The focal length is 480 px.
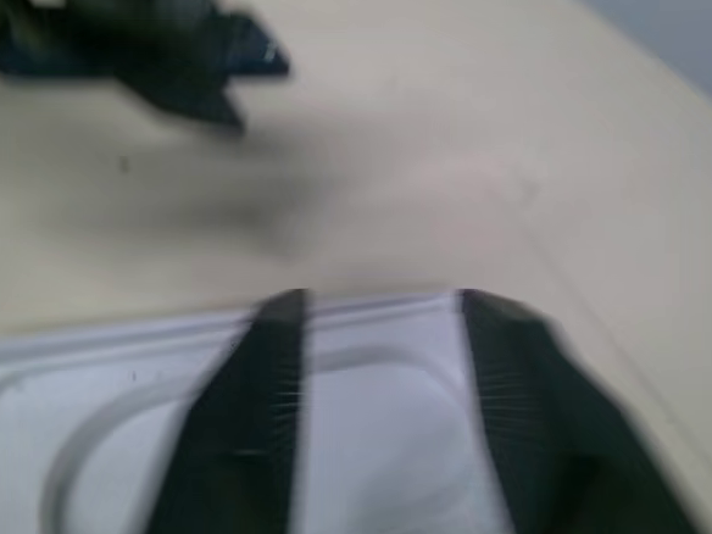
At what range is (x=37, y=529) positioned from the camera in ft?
0.416

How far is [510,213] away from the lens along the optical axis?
0.945ft

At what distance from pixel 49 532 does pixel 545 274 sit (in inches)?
9.33

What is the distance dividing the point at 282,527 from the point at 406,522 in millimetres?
88

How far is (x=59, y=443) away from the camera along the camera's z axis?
0.464ft

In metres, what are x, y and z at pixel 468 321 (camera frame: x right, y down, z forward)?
(0.022, 0.011, 0.095)

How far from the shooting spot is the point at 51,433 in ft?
0.468

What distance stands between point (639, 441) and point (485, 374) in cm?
2.5

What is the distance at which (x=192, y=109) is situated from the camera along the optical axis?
16.9 cm

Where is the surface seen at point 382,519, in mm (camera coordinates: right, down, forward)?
(8, 75, 142)

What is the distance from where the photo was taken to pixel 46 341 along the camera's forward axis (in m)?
0.159

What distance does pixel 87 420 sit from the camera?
14.8 cm

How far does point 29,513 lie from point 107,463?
0.073 ft

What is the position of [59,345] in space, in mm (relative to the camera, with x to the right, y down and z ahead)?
(-101, 27, 159)

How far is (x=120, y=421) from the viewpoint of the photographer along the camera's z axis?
0.150 metres

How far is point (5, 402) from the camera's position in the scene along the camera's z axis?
145 millimetres
